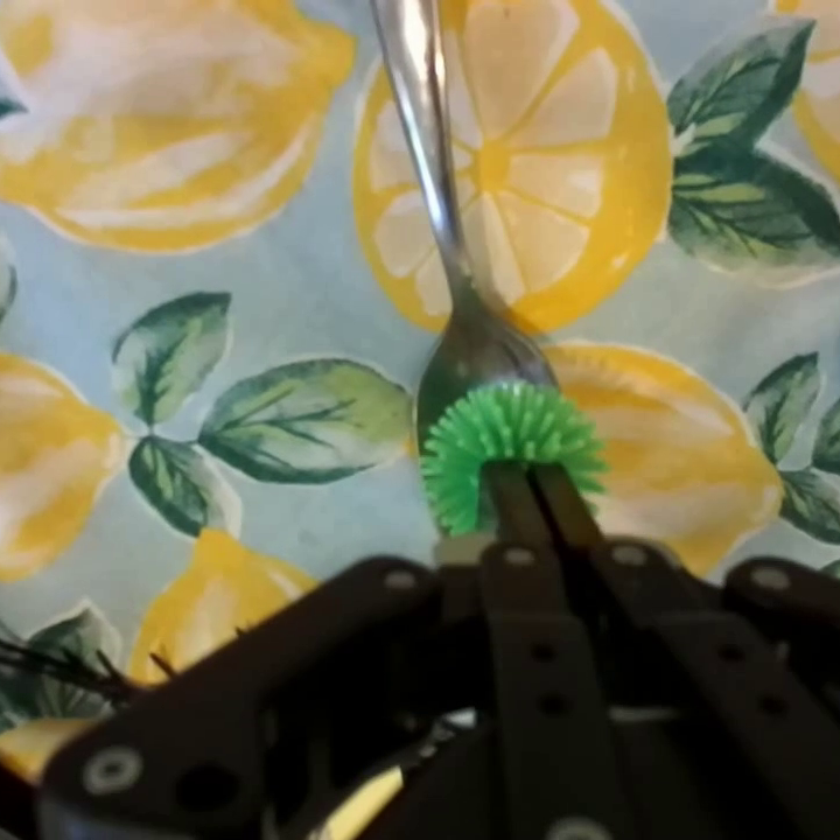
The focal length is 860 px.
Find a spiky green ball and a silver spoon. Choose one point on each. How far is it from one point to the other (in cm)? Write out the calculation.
Spiky green ball: at (515, 421), depth ≈ 17.0 cm
Silver spoon: at (489, 354), depth ≈ 20.8 cm
Gap across the image ≈ 1.6 cm
Depth gap = 20.8 - 17.0 = 3.8 cm
Distance = sqrt(gap across the image^2 + depth gap^2) = sqrt(1.6^2 + 3.8^2) = 4.1 cm
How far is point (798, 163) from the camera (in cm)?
19.2
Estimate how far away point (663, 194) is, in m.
0.20
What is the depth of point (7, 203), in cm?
20.1
